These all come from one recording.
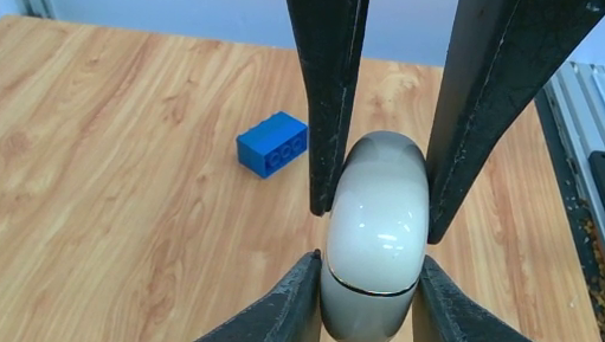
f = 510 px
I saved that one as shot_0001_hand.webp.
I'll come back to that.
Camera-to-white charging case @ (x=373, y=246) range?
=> About 4.2 inches.
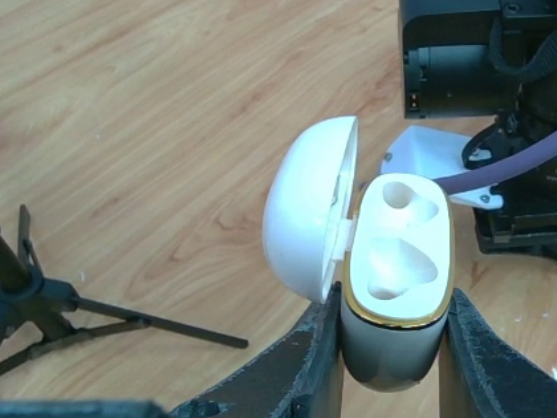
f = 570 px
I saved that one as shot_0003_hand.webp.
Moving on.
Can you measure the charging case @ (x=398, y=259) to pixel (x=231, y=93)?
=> About 16.2 inches.
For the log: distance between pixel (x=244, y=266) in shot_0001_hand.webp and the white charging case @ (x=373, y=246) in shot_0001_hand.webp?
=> About 13.8 inches.
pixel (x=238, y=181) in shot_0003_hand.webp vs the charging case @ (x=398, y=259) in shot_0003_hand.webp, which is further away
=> Pixel (x=238, y=181) in shot_0003_hand.webp.
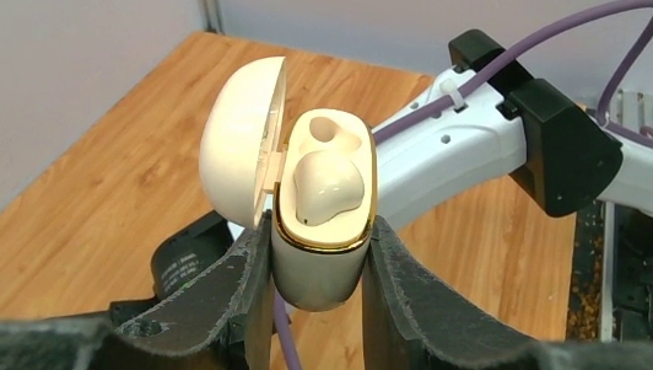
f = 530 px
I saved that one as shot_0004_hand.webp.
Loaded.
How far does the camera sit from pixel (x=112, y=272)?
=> About 24.9 inches.
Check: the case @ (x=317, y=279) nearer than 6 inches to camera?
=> Yep.
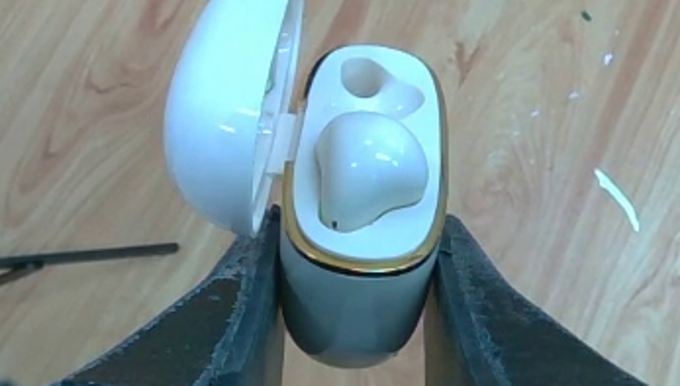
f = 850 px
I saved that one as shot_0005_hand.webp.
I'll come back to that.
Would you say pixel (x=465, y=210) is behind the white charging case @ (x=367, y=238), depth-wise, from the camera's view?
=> Yep.
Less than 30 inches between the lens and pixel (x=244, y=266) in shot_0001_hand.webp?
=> Yep.
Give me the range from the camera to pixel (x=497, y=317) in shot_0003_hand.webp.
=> About 14.7 inches.
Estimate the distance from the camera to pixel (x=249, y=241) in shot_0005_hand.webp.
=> About 5.0 inches.
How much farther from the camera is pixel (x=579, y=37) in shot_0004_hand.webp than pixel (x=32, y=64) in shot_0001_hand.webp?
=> 5.5 inches.
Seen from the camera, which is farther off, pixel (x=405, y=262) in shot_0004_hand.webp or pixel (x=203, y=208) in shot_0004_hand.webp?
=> Pixel (x=203, y=208) in shot_0004_hand.webp.
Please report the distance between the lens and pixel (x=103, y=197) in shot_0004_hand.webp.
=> About 28.1 inches.
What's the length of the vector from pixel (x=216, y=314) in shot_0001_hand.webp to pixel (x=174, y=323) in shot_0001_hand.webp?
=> About 1.2 inches.
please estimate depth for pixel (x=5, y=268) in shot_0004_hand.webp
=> About 25.2 inches.
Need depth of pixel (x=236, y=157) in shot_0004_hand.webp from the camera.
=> About 4.1 inches.
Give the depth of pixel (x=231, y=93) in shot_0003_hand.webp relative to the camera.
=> About 20.1 inches.
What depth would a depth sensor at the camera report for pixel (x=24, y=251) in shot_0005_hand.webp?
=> About 16.3 inches.
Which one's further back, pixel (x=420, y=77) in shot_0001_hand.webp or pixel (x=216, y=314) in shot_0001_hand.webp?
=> Pixel (x=420, y=77) in shot_0001_hand.webp.
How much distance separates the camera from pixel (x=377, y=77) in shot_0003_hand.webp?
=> About 20.5 inches.
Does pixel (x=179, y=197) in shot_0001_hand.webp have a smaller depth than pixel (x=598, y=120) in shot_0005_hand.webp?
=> Nope.
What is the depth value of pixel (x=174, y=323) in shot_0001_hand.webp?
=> About 15.9 inches.
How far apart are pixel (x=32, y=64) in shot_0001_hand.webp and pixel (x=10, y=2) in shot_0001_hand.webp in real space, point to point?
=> About 6.2 inches.
